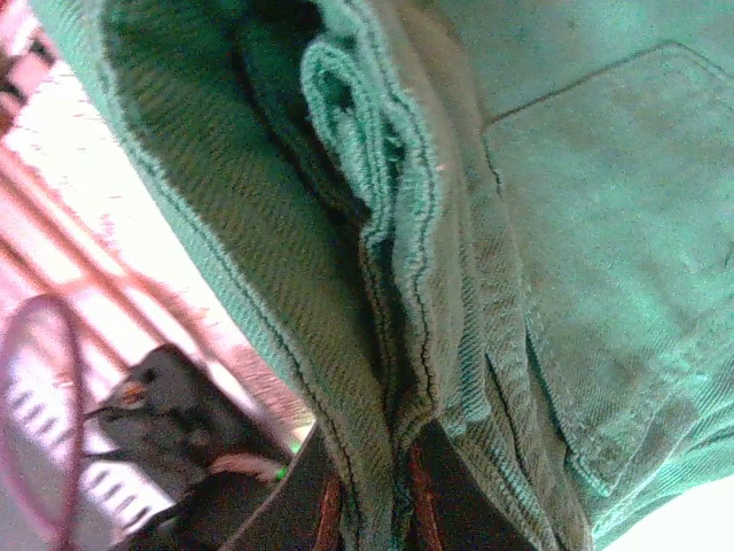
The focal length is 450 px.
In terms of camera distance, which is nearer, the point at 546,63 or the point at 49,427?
the point at 546,63

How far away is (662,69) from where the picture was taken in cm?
17.1

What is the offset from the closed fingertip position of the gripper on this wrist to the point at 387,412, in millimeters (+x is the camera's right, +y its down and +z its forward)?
(2, -7, -11)

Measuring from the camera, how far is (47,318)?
0.25 m

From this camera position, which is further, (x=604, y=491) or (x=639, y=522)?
(x=639, y=522)

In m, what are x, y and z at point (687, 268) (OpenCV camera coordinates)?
(0.126, -0.003, 0.174)

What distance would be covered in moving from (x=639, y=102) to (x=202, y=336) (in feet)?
0.77

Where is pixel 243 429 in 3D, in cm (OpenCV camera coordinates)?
(-6.7, 8.3, 24.0)

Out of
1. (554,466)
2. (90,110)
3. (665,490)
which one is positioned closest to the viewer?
(554,466)

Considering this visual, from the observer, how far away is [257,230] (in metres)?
0.08

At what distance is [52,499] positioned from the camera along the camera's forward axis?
11.26 inches

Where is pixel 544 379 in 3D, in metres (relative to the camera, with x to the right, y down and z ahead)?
(0.065, 0.039, 0.164)

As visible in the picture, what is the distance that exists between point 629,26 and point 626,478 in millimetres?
177

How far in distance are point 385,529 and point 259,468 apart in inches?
6.86

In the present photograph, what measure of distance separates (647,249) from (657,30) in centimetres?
8.5

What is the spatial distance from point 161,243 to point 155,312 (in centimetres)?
3.9

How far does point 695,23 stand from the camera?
0.17m

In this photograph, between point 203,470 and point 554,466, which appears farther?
point 203,470

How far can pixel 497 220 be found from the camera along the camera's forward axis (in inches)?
6.36

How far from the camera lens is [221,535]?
0.616 ft

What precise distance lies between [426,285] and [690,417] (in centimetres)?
16.0

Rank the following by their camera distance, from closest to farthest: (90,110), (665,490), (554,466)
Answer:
(554,466) < (665,490) < (90,110)

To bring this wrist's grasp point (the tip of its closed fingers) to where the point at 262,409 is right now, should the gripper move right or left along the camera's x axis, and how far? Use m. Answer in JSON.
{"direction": "left", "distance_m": 0.061}

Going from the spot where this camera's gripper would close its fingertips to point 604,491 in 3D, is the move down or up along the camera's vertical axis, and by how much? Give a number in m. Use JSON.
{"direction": "down", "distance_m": 0.052}

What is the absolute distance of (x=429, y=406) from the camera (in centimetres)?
8.3

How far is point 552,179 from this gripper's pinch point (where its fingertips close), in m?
0.12

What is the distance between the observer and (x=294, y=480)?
6.3cm
